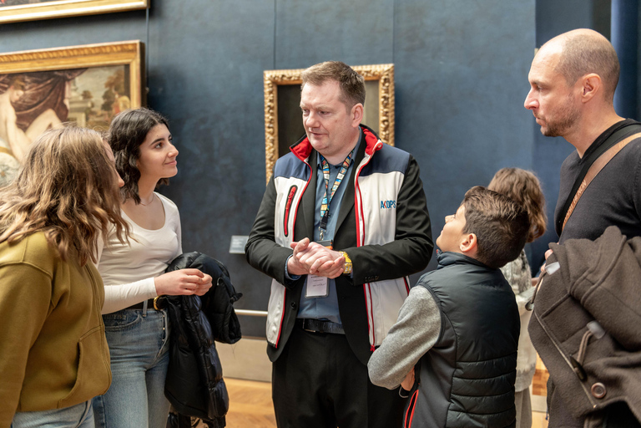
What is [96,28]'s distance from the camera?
5.23 metres

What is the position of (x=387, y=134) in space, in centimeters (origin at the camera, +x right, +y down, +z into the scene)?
(59, -70, 446)

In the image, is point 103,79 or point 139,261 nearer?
point 139,261

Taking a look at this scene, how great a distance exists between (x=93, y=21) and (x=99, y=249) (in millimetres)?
3948

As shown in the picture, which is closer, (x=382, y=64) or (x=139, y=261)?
(x=139, y=261)

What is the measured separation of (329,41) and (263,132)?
1.05 m

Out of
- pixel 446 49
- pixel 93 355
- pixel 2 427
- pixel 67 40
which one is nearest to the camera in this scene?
pixel 2 427

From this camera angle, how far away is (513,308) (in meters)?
1.95

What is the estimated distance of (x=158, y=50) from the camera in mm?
5145

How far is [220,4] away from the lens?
498 cm

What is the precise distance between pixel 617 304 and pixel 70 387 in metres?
1.73

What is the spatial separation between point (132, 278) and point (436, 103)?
3.06m

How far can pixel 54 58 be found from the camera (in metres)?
5.14

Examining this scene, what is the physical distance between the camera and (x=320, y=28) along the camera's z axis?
470cm

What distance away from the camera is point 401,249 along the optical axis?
2346mm

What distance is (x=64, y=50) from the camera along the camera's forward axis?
5.07 metres

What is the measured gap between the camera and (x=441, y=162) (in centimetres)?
445

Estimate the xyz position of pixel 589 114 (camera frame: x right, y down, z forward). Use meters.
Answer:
(1.00, -0.37, 1.89)

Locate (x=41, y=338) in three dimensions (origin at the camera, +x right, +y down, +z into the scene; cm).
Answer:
(-92, 41, 168)

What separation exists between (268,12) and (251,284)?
2634 millimetres

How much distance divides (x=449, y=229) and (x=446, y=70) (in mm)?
2728

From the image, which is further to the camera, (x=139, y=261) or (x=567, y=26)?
(x=567, y=26)

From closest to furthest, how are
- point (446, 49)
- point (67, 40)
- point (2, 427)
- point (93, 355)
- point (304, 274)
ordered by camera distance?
point (2, 427) < point (93, 355) < point (304, 274) < point (446, 49) < point (67, 40)
